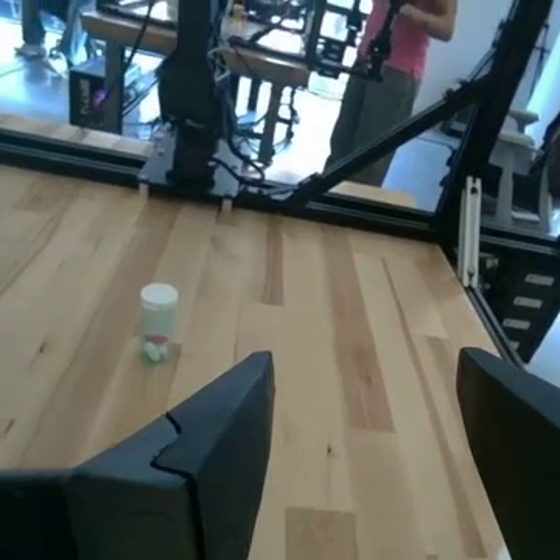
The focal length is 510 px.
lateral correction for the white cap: Left: 0.13 metres.
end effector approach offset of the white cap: 0.26 metres.
